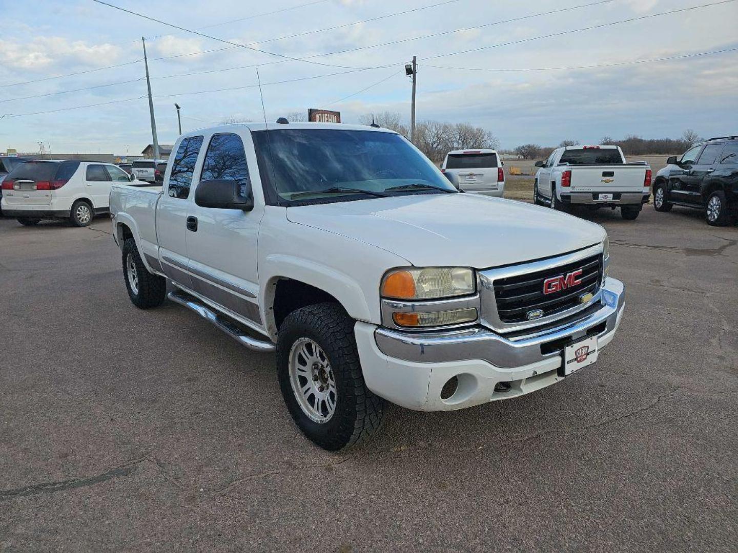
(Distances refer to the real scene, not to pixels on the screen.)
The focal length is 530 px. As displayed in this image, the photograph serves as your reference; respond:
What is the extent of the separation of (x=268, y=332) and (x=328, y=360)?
0.85 meters

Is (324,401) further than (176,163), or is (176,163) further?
(176,163)

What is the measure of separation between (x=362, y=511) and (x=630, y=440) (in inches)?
66.1

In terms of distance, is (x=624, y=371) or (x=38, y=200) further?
(x=38, y=200)

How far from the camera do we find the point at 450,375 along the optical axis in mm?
2473

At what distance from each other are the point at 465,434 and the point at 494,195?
12821mm

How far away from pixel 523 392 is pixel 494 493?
20.6 inches

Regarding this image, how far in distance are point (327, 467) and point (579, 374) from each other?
2.16 metres

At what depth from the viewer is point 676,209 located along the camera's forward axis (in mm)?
15430

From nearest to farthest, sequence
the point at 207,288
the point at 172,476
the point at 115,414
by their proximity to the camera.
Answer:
the point at 172,476, the point at 115,414, the point at 207,288

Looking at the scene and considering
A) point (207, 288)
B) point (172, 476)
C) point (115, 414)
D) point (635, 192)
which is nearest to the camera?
point (172, 476)

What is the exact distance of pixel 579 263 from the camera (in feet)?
9.71

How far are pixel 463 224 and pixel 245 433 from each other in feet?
6.03

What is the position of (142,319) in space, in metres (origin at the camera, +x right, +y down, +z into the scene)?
(-2.45, 0.46, 5.70)

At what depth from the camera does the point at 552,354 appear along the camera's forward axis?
8.86 ft

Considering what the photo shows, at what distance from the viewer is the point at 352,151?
3.92 metres

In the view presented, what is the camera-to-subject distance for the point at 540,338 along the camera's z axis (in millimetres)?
2666

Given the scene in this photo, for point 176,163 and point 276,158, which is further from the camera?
point 176,163

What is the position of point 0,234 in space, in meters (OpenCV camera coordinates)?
(-9.13, -1.03, 13.05)

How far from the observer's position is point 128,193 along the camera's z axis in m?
5.86

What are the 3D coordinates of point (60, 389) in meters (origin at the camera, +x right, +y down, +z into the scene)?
(-2.30, 0.85, 3.93)

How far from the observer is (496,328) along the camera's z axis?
2582 millimetres

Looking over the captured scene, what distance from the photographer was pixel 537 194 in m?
15.7
